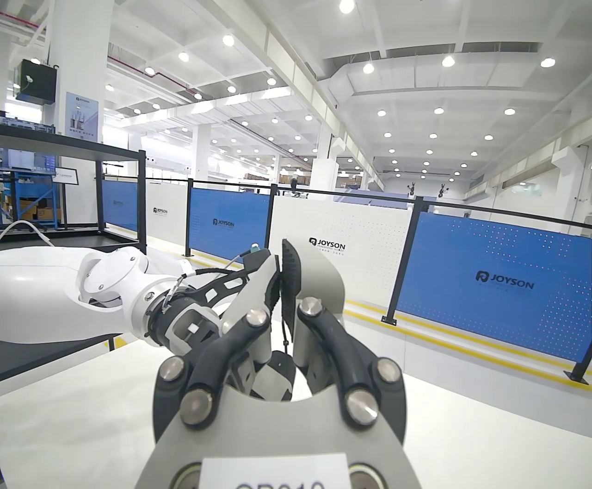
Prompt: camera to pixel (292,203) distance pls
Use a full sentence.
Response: Pixel (292,203) is at a depth of 214.4 cm.

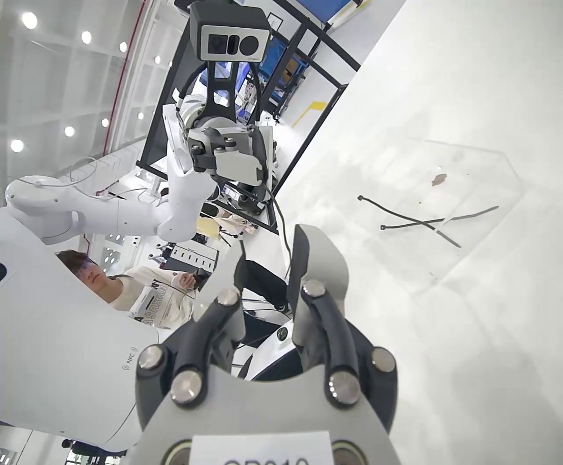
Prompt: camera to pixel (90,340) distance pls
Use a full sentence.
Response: Pixel (90,340) is at a depth of 31.7 cm.

